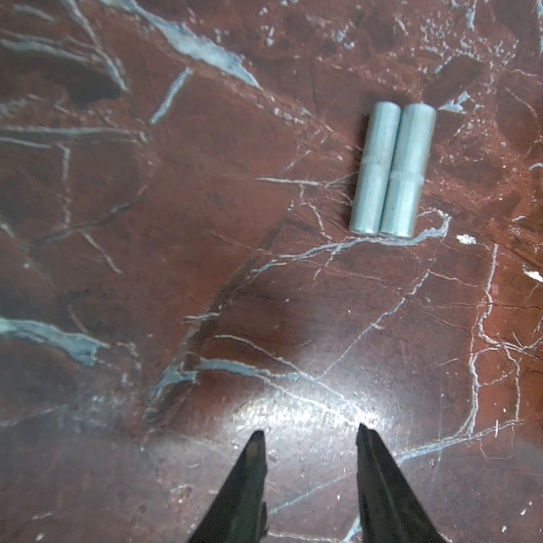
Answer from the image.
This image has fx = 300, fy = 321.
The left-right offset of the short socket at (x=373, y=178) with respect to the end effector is 23 mm right.
